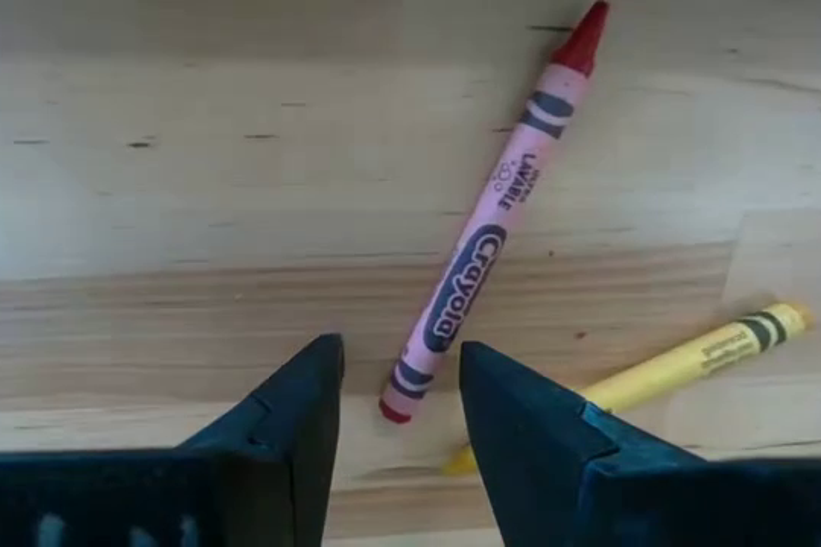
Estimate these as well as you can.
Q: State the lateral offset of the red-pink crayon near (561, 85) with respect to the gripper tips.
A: Approximately 2.5 cm right.
